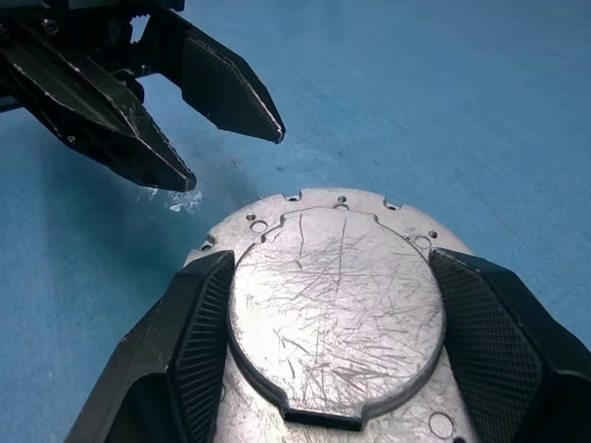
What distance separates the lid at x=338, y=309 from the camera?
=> About 0.091m
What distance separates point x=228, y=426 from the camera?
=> About 0.077m
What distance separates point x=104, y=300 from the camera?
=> About 0.147m
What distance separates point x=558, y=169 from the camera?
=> About 0.198m
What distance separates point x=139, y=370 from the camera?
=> About 0.061m
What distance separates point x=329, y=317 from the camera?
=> About 0.089m
